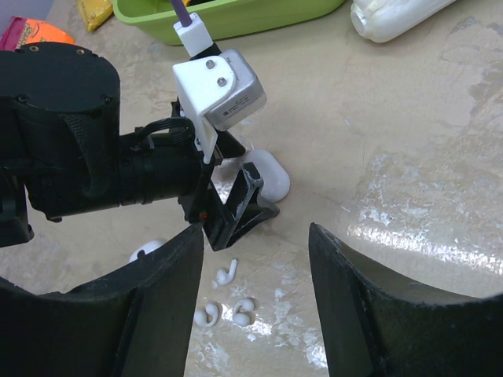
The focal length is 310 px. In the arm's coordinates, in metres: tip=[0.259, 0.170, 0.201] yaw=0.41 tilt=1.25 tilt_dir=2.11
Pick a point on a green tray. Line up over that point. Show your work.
Green tray: pixel (228, 19)
Spot straight below the gripper: (326, 269)
Gap right in the picture: about -0.088 m
Gap up in the picture: about 0.305 m
Picture right, in the arm's axes = (cos(yaw), sin(yaw)) = (cos(0.41), sin(0.41)) = (0.917, 0.399)
Picture up, in the arm's axes = (-sin(yaw), cos(yaw)) = (-0.399, 0.917)
Move = gap right * picture right + gap up * picture up = -0.088 * (0.917, 0.399) + 0.305 * (-0.399, 0.917) = (-0.202, 0.245) m
New position = tip + move = (0.259, 0.170) + (-0.202, 0.245) = (0.057, 0.415) m
Distance to move = sqrt((-0.202)^2 + 0.245^2) = 0.318 m
Lined up already (within 0.02 m)? 0.318 >= 0.02, so no
